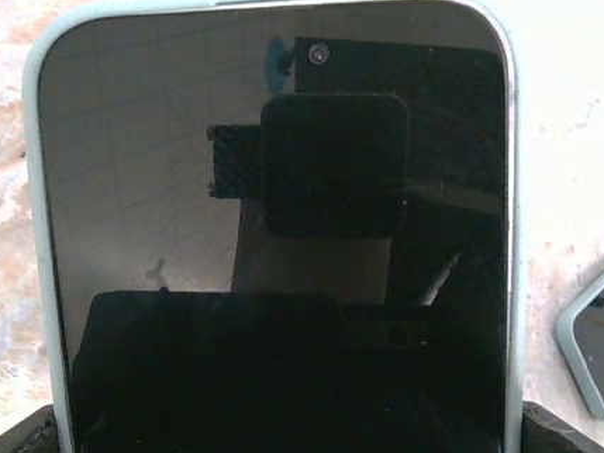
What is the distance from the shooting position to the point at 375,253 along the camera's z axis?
88 millimetres

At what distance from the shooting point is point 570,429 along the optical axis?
0.080 m

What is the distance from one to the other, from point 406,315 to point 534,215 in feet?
0.975

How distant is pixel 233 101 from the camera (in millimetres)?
86

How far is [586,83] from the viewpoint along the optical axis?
0.418 metres

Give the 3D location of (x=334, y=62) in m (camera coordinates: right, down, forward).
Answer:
(0.005, -0.025, 0.086)

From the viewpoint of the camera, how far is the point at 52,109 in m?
0.084

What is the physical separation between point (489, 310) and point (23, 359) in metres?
0.171

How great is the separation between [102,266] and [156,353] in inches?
0.65

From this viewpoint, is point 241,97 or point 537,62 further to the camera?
point 537,62

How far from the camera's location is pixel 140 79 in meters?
0.085

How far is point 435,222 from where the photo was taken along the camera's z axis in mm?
87

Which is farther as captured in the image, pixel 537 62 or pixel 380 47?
pixel 537 62

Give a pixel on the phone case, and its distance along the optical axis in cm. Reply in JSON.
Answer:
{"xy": [44, 256], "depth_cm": 8.6}

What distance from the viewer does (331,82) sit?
86mm

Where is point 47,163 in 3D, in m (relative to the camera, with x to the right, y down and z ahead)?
(-0.040, -0.010, 0.085)
